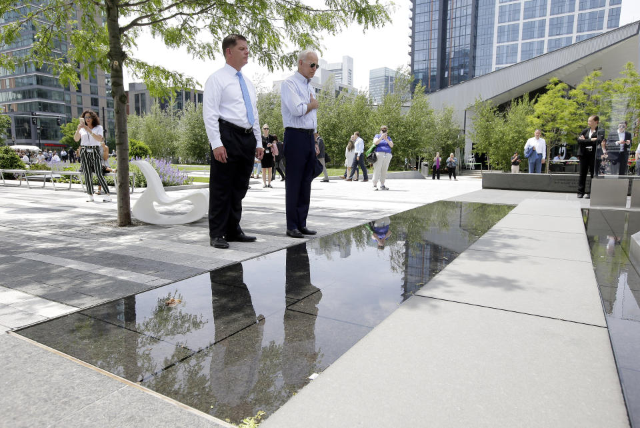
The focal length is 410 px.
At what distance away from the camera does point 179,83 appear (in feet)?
24.2

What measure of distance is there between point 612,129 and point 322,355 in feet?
34.2

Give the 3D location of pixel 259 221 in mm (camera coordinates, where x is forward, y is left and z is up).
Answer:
(6723, 993, -125)

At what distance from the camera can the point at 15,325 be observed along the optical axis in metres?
2.46

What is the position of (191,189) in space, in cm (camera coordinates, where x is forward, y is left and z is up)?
(1384, 432, 82)

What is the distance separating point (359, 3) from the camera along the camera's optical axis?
6.67m

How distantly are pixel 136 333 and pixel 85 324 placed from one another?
380 mm

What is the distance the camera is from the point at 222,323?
100 inches

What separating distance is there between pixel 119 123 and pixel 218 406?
18.1ft

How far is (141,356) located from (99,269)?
76.7 inches

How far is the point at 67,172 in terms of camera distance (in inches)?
496

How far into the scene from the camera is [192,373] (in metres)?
1.94

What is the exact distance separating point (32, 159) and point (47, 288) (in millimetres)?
34926

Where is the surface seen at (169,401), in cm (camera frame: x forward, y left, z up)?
(171, 62, -78)

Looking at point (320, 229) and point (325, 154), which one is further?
point (325, 154)

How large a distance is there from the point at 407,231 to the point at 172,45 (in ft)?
18.9

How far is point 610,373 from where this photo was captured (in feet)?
6.33

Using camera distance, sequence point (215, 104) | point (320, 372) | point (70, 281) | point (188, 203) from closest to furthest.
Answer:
1. point (320, 372)
2. point (70, 281)
3. point (215, 104)
4. point (188, 203)

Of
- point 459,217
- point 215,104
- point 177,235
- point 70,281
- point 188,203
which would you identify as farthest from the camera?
point 188,203

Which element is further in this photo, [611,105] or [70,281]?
[611,105]

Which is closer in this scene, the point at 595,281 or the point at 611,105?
the point at 595,281

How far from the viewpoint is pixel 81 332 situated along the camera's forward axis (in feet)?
7.85

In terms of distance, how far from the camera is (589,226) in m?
6.34
